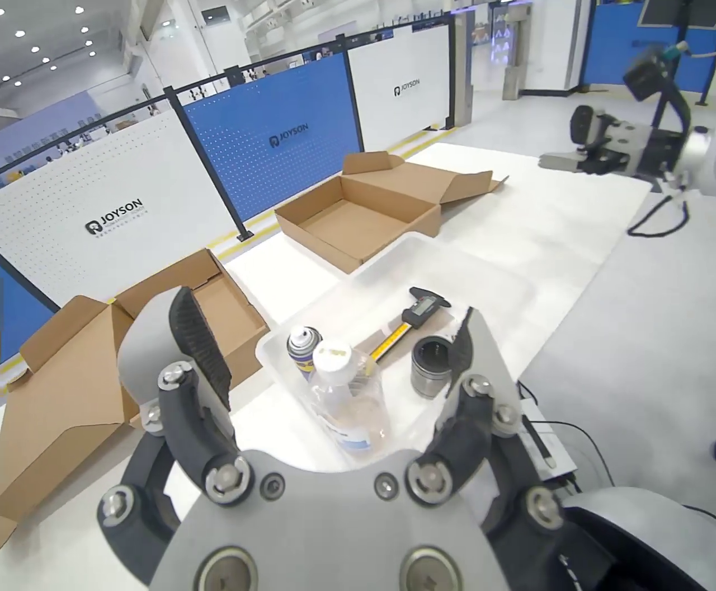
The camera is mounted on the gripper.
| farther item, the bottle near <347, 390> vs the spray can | spray can |
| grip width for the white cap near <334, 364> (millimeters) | 28 |
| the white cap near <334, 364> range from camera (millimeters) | 195 |
